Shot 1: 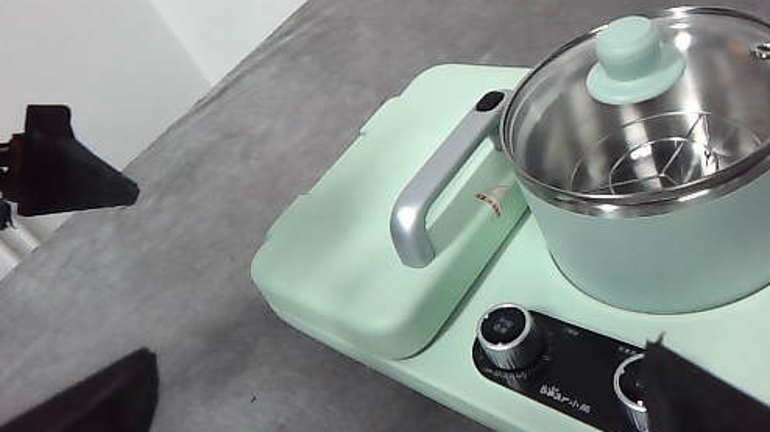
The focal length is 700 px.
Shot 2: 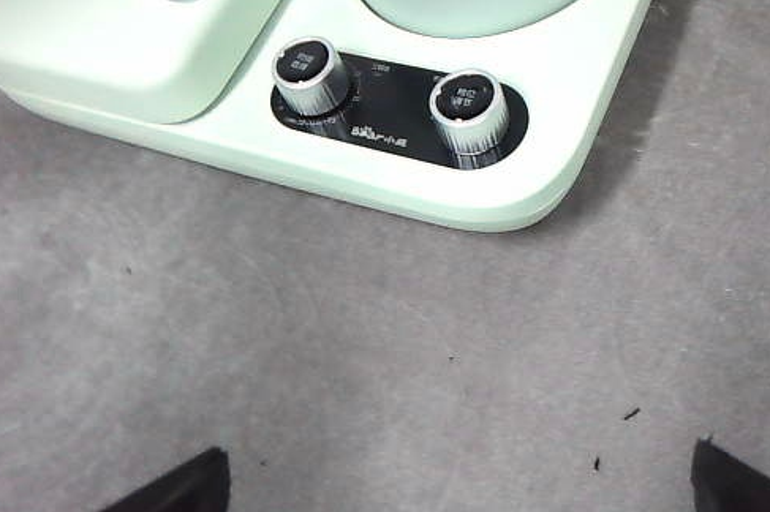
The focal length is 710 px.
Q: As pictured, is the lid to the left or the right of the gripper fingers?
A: left
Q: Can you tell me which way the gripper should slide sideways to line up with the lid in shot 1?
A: right
